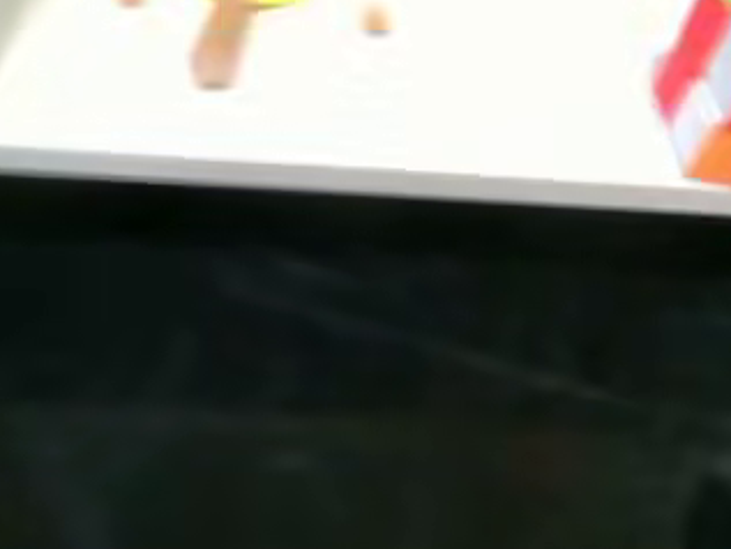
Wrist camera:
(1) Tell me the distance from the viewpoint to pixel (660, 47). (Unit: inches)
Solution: I'd estimate 12 in.
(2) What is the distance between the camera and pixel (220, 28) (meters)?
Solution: 0.27 m, roughly.
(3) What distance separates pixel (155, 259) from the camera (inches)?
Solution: 12 in or so.
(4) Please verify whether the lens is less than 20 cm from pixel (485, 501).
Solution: No
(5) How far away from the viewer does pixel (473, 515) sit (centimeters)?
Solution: Looks like 27 cm.
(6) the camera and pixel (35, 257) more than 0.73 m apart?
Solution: No
